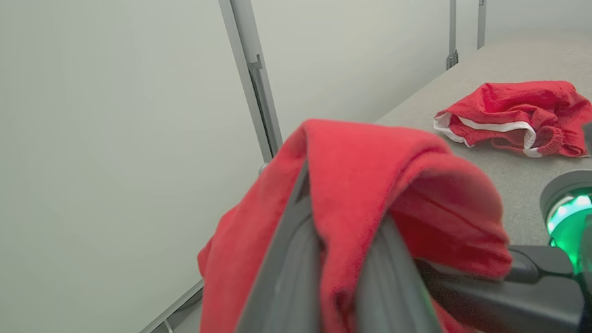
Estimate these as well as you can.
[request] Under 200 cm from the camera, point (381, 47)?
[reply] Yes
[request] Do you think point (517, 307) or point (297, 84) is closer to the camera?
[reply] In this photo, of point (517, 307) and point (297, 84), the one closer to the camera is point (517, 307).
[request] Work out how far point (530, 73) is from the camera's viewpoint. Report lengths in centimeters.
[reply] The estimated depth of point (530, 73) from the camera is 69.4 cm.
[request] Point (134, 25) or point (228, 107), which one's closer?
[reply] Comparing how far point (228, 107) and point (134, 25) are from the camera, the nearer is point (134, 25).
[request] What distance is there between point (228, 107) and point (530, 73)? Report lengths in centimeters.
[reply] The distance separating point (228, 107) and point (530, 73) is roughly 70.8 cm.
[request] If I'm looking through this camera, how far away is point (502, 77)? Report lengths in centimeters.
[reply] The camera is separated from point (502, 77) by 70.9 cm.
